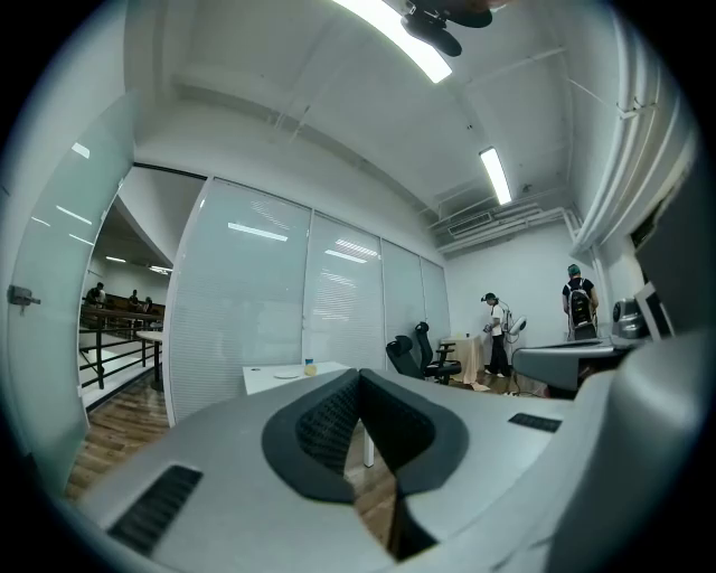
Q1. From where this photo was taken, how far away is the point at x=328, y=150?
A) 1.19 meters B) 2.09 meters
A1. B) 2.09 meters

Q2. From the camera, how far is the point at x=436, y=364?
A) 1.22 meters B) 0.74 meters C) 2.01 meters
A2. C) 2.01 meters

Q3. How far does the point at x=219, y=329 lie from the point of view of this shot?
A) 1.00 meters B) 0.46 meters
A3. A) 1.00 meters

Q4. How far is the point at x=242, y=199 from me, looking through this camera?
A) 1.26 meters B) 3.51 meters C) 2.10 meters
A4. A) 1.26 meters

Q5. the point at x=311, y=335 further from lens than the point at x=511, y=298
A) Yes B) No
A5. B) No

Q6. What's the depth of the point at x=472, y=169 in this frame?
A) 2.10 meters B) 4.74 meters C) 3.16 meters D) 1.40 meters
A6. A) 2.10 meters

Q7. Estimate the true distance between the point at x=242, y=199 and the point at x=511, y=298.
A) 4.36 meters B) 2.57 meters C) 7.38 meters D) 12.50 meters
A7. A) 4.36 meters

Q8. What is the true 3D distance from the point at x=472, y=169 to the point at x=328, y=150?
A) 1.17 meters B) 2.30 meters
A8. B) 2.30 meters

